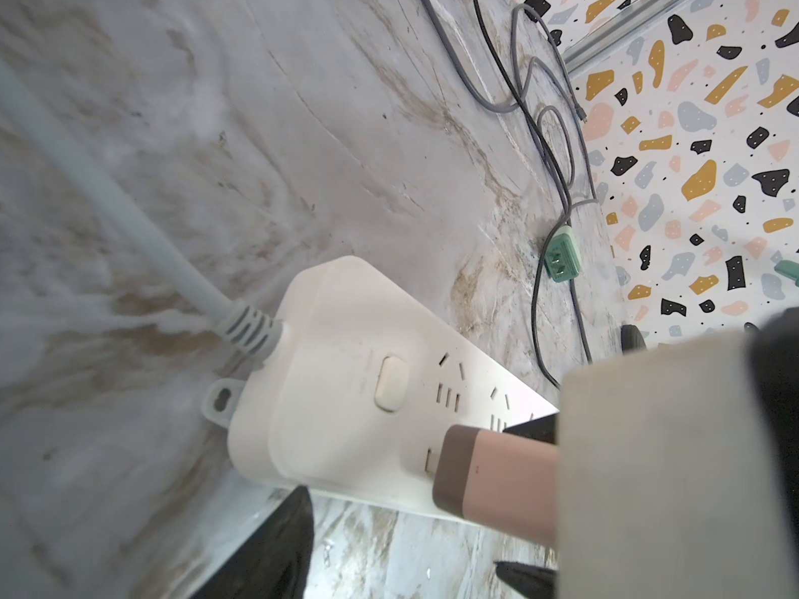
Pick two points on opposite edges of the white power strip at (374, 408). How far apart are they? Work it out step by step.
True span ≈ 7.3 cm
Endpoints: (313, 489), (442, 322)
Span in the image = √((442 − 313)² + (489 − 322)²) = 211 px
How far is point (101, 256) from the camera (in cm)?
9.1
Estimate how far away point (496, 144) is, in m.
0.305
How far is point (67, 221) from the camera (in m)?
0.088
